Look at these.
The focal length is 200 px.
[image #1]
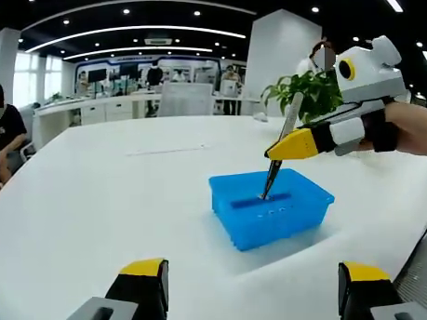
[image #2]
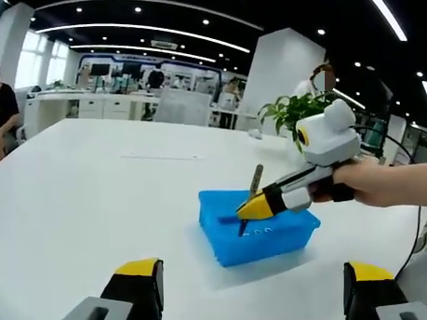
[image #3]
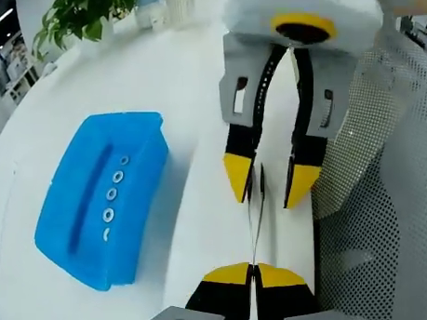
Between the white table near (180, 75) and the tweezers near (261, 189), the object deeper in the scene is the white table.
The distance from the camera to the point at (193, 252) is 6.5 in.
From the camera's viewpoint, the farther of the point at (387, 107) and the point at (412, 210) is the point at (387, 107).
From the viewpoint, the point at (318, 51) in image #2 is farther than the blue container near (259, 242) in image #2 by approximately 103.4 in.
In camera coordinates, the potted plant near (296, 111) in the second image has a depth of 28.3 in.
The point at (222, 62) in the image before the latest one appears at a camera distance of 190.5 in.
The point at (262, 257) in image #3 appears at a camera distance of 6.0 in.
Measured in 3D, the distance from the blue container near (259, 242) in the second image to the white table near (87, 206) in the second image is 11.6 in.
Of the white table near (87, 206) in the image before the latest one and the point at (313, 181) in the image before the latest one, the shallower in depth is the point at (313, 181) in the image before the latest one.
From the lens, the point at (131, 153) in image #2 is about 22.5 in away.
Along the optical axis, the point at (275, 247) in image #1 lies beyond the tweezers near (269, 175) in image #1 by 1.5 in.
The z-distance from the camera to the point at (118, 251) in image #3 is 5.2 in.
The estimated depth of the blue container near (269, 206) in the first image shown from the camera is 12.9 in.
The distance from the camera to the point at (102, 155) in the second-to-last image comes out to 20.5 in.
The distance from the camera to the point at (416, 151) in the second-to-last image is 122.6 in.
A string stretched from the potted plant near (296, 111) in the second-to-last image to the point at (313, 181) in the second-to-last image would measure 23.4 in.
